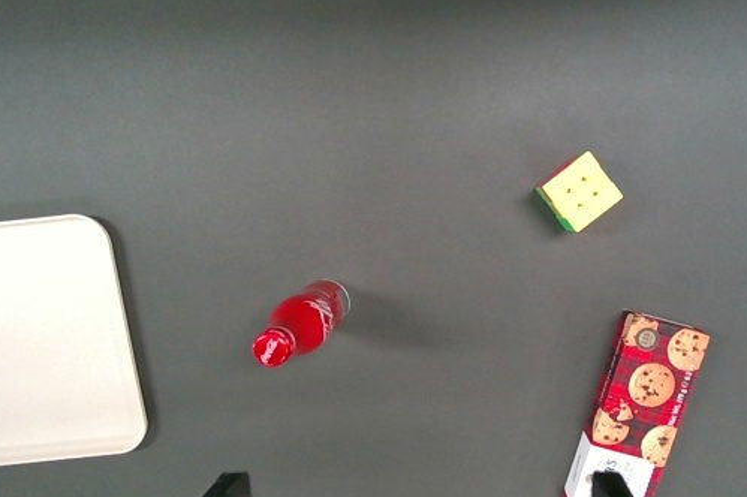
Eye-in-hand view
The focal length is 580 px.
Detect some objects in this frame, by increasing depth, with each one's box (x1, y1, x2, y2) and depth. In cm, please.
1. red bottle: [253, 280, 350, 367]; 48.4 cm
2. yellow cube: [536, 151, 623, 232]; 55.2 cm

